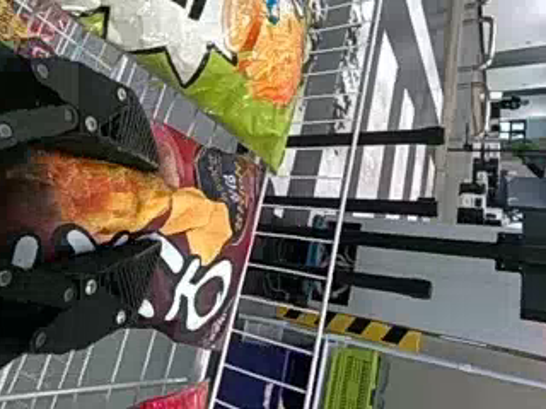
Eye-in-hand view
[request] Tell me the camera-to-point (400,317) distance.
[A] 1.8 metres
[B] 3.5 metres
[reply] [A] 1.8 metres
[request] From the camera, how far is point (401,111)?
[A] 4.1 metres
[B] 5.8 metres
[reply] [A] 4.1 metres
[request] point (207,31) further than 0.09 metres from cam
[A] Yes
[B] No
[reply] [A] Yes
